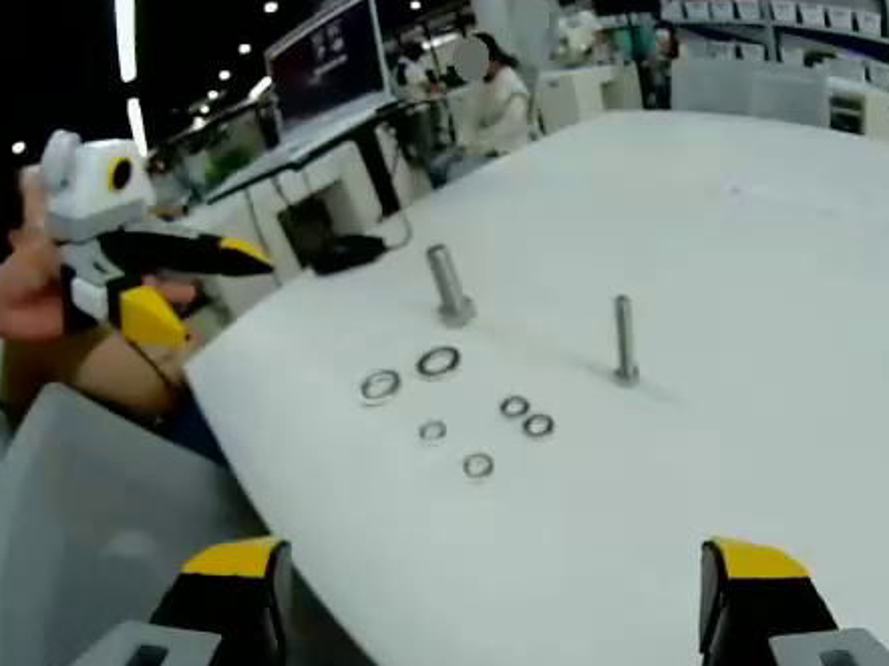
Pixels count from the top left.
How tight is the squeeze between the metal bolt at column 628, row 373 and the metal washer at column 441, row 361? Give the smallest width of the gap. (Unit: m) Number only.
0.119
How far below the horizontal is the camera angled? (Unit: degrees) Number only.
32
